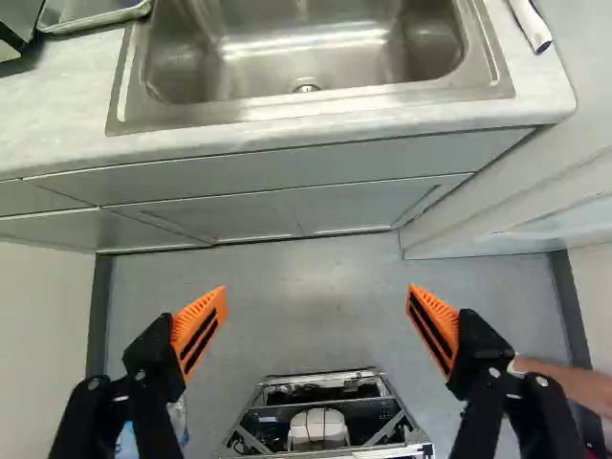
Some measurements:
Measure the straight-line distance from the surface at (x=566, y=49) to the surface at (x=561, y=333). 128.2cm.
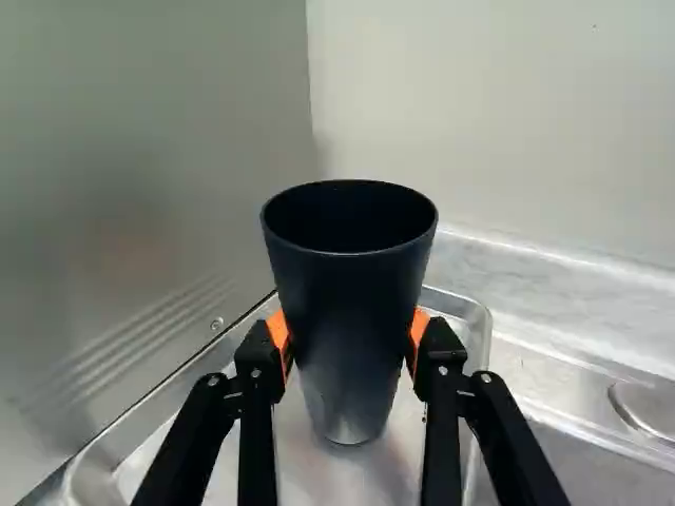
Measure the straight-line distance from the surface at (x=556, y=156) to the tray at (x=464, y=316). 19.1cm.
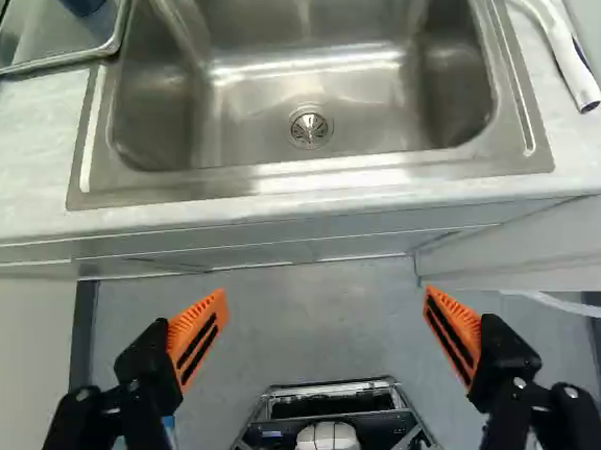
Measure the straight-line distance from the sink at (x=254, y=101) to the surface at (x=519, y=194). 52.8cm.
